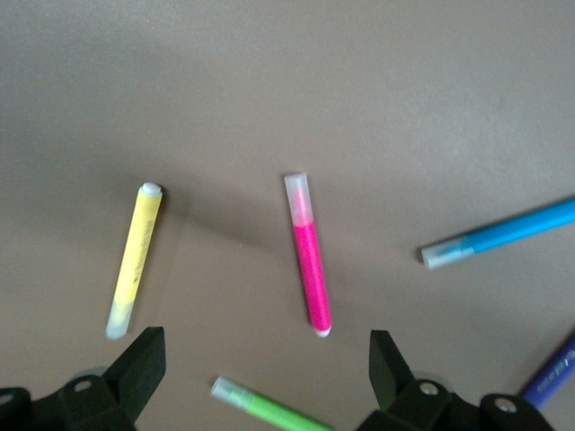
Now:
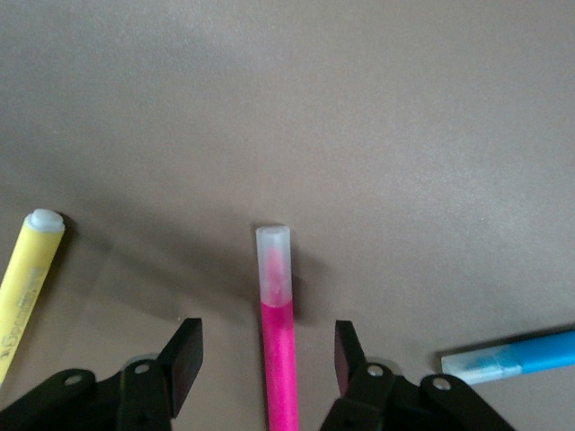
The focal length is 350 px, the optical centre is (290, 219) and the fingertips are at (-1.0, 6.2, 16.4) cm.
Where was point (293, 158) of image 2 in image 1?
[302, 127]
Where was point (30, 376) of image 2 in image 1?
[151, 293]
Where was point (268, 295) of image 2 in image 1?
[297, 219]
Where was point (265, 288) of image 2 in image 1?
[295, 215]
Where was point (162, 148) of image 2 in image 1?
[215, 133]
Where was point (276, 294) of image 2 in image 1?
[302, 218]
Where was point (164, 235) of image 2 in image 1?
[225, 188]
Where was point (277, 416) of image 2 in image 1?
[312, 300]
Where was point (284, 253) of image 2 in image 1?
[304, 190]
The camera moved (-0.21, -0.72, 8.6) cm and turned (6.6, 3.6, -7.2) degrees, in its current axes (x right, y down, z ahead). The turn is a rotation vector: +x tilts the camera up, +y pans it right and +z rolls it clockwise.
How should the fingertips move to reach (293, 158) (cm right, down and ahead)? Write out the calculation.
In image 1: (302, 127)
Lens distortion: small, but there's too little parallax to triangulate reliably
Depth ≈ 15.7 cm
Right of the camera = (x − centre x) × depth / focal length = (293 − 290) × 15.7 / 350 = 0.1 cm
Down from the camera = (y − centre y) × depth / focal length = (158 − 219) × 15.7 / 350 = -2.7 cm
Offset = (right, down, depth) − fingertips = (0.1, -2.7, 15.7) − (-1.0, 6.2, 16.4) = (1.1, -8.9, -0.7) cm
Between the fingers? no
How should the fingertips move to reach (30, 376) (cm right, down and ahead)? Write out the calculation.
In image 1: (151, 293)
Lens distortion: small
Without the rotation = (151, 293) rotated by (-6.6, -3.6, 7.2) degrees = (109, 318)
Disparity in x = 109 − 30 = 79 px
Pixels from centre = 109 − 290 = -181 px
Depth = (focal length × move right − pixels from centre × move ahead) / disparity = (350 × (-0.21) − (-181) × 8.6) / 79 = (-73.5 − (-1556.6)) / 79 = 1483.1 / 79 = 18.8 cm
Right of the camera ≈ -14.1 cm
Down from the camera ≈ 8.6 cm
Offset = (right, down, depth) − fingertips = (-14.1, 8.6, 18.8) − (-1.0, 6.2, 16.4) = (-13.1, 2.4, 2.4) cm
Between the fingers? no
